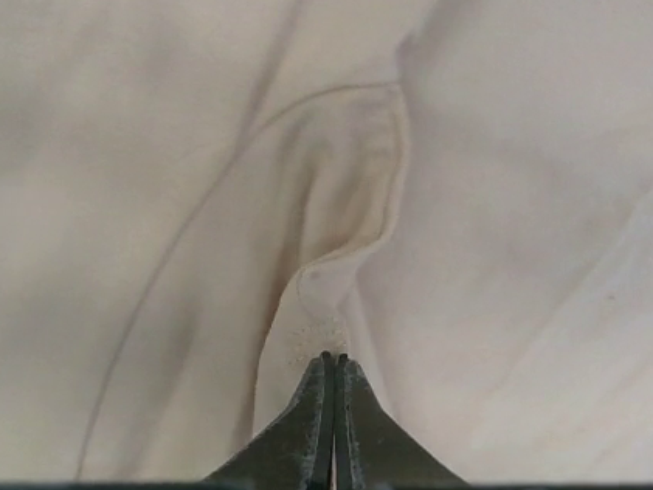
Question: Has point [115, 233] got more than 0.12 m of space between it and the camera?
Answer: yes

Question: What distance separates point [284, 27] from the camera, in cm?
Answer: 15.1 cm

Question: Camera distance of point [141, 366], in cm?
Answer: 19.0 cm

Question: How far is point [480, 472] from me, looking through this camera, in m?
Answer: 0.274 m

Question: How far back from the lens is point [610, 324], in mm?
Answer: 244 mm

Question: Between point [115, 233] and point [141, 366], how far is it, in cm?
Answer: 4.8 cm

